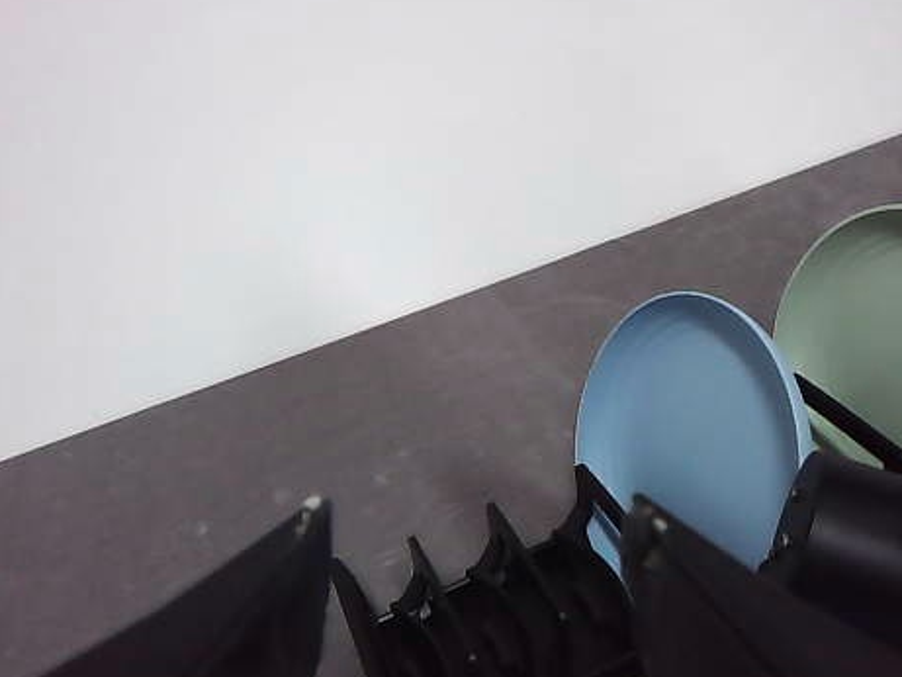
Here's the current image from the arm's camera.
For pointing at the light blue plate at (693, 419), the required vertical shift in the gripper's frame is down.
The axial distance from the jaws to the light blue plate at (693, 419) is 38.9 centimeters.
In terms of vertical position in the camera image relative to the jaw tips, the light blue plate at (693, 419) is further up.
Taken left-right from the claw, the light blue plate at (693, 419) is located 13.4 centimeters right.
